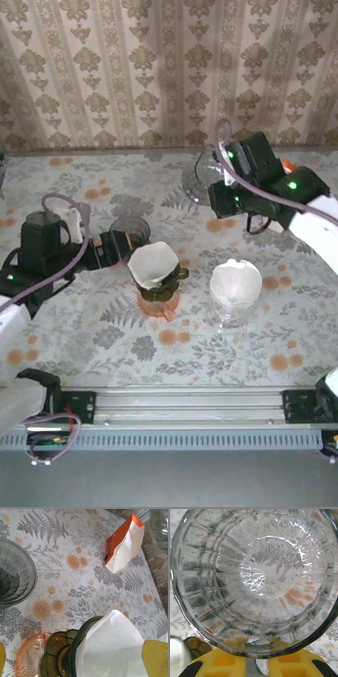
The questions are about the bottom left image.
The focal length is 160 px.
### The orange-and-white packet at pixel column 123, row 548 length in centimeters?
17.4 centimetres or so.

### What's the camera's distance to the orange-and-white packet at pixel column 123, row 548 in centimeters?
Depth: 47.3 centimetres.

### Please tell me the depth of the filter at pixel column 113, row 651 as seen from the camera. Use centimeters.
Its depth is about 20.1 centimetres.

